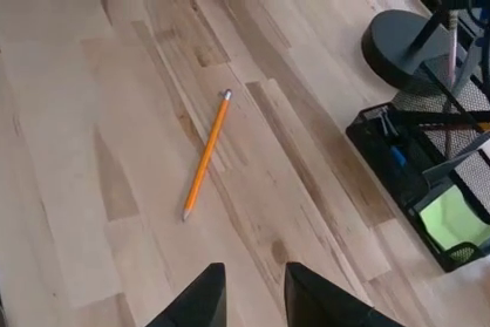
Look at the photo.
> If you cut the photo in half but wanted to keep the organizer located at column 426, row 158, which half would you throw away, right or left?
Left.
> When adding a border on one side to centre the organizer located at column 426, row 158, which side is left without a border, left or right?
Left.
